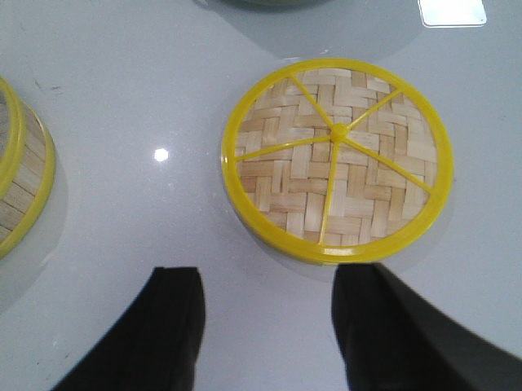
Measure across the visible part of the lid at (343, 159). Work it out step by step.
Real size ≈ 21.8 cm
Edge pixels: (223, 169), (450, 152)
Size in the image = √((450 - 223)² + (169 - 152)²) = 228 px
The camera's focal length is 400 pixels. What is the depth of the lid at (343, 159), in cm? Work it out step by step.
Distance = focal length · real size / size in the image = 400 · 21.8 / 228 = 38.2 cm
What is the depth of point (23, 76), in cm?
45.6
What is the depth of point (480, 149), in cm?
40.9
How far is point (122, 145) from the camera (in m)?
0.417
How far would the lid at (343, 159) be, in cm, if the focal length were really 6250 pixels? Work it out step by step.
Distance = focal length · real size / size in the image = 6250 · 21.8 / 228 = 597.6 cm
